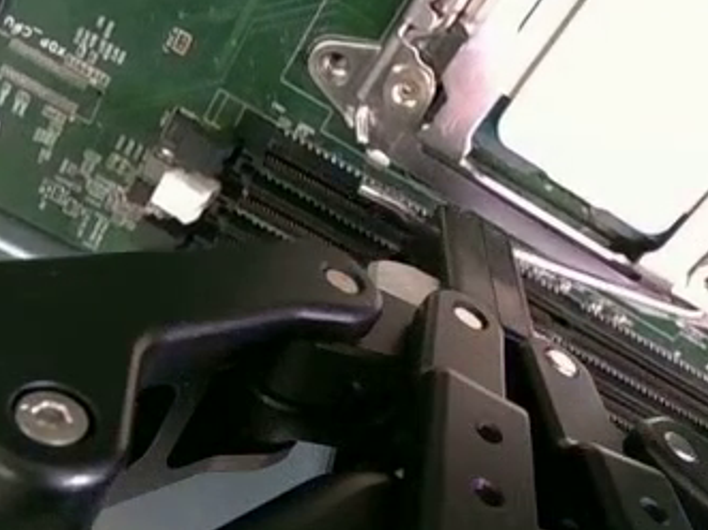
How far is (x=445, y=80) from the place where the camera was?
0.473ft

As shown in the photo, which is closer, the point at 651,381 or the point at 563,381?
the point at 563,381

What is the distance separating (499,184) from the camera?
0.155 metres

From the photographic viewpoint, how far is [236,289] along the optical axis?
0.100 metres

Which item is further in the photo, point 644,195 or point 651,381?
point 651,381

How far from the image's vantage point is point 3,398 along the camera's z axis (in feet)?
0.235

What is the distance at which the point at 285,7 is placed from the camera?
149 millimetres

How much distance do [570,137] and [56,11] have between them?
92mm

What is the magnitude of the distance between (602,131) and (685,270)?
0.113 ft

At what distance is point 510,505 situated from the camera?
0.080 m

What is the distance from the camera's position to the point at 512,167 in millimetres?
155

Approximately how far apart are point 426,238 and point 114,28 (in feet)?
0.217

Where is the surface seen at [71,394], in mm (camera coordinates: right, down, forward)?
(-25, 11, 75)

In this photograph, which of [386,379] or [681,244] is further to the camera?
[681,244]

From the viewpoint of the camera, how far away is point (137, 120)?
0.534ft

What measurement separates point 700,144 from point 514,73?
35 mm

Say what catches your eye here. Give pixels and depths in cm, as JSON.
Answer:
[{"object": "cpu", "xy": [668, 75], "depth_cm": 13.9}]

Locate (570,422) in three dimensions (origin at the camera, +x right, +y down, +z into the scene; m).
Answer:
(0.028, 0.020, 0.106)
